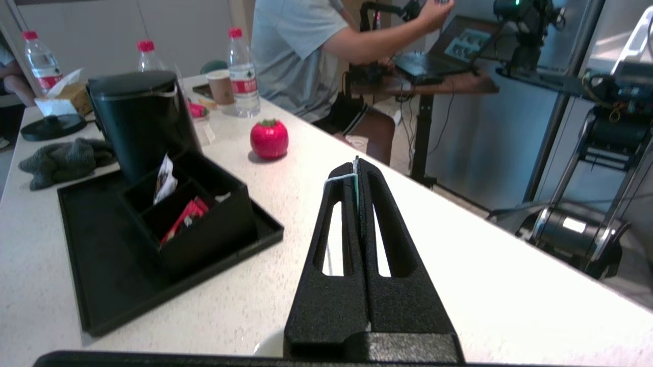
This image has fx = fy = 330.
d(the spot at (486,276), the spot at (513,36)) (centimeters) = 110
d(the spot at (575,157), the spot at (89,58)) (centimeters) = 229
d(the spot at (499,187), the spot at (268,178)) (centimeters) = 139
